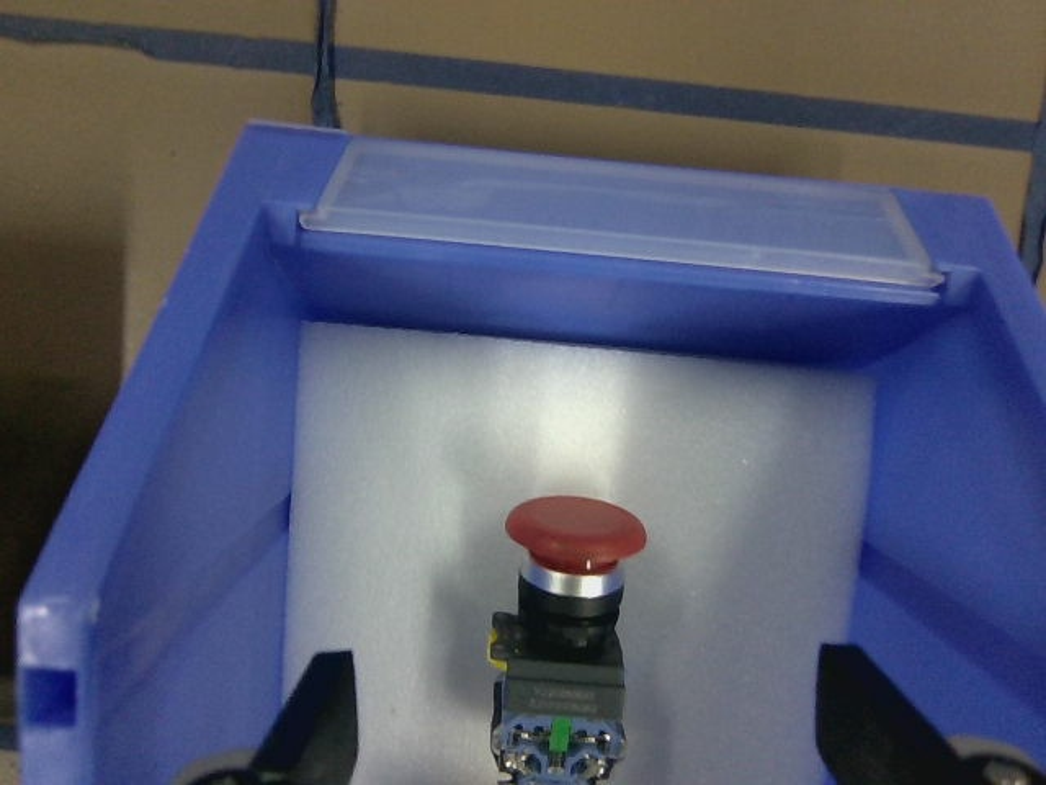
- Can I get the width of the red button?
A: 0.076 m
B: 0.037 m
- B: 0.037 m
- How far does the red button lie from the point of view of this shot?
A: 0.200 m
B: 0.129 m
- A: 0.200 m
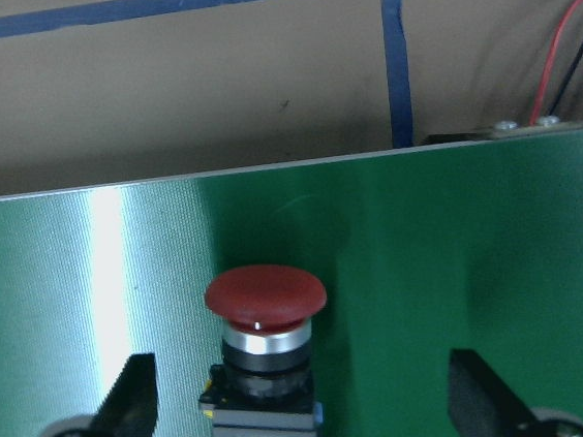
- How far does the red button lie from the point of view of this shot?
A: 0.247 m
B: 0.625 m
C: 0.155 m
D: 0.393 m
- C: 0.155 m
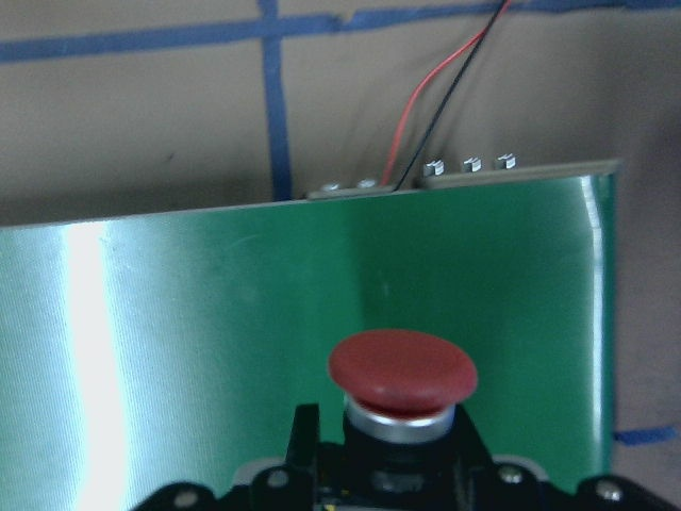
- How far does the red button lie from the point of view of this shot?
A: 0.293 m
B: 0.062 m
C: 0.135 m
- C: 0.135 m
